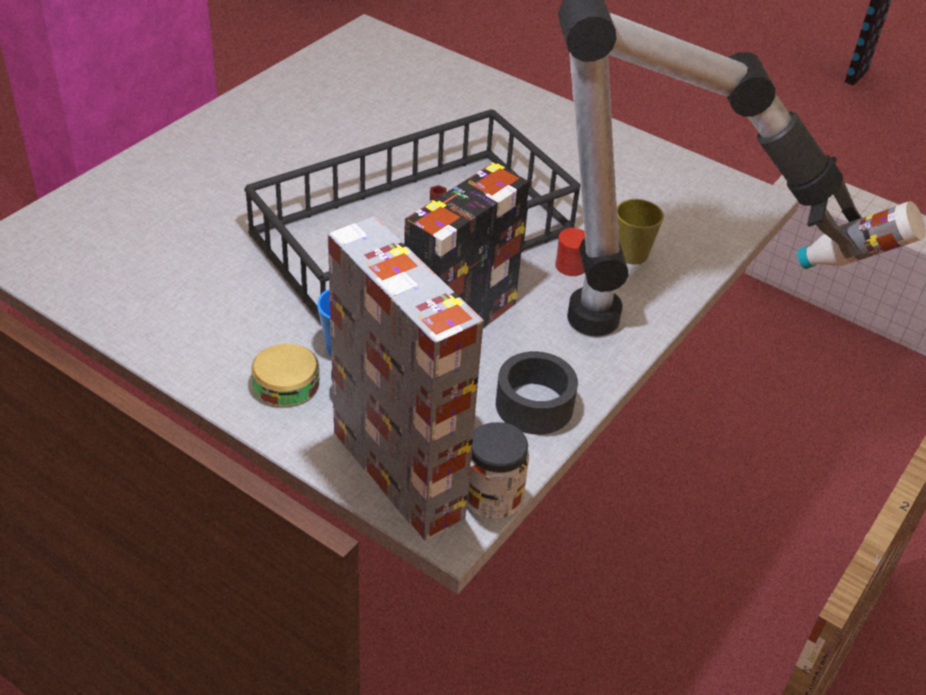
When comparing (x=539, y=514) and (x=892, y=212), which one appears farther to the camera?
(x=539, y=514)

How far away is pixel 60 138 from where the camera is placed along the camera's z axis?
8.189 ft

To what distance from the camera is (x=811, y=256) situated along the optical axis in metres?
1.589

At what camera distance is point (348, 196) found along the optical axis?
1.764 m

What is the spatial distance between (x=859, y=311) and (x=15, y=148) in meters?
2.141

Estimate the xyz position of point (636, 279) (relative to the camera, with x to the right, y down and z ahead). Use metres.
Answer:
(0.250, -0.098, 1.682)

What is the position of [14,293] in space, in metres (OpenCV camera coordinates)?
(-0.610, -0.073, 1.587)

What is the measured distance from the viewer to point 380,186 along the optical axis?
1787 millimetres

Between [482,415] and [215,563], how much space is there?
17.31 inches

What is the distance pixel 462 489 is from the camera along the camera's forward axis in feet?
4.285

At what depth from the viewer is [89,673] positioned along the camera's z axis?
162.7 cm

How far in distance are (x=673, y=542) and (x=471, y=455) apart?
102.7cm

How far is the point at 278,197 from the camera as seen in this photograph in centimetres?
168.6

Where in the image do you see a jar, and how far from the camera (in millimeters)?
(497, 470), 1292 millimeters

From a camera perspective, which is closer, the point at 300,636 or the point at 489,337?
the point at 300,636

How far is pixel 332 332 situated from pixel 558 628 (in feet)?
3.176

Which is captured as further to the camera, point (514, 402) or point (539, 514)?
point (539, 514)

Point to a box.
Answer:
(402, 374)

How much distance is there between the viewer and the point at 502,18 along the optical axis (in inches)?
144.53
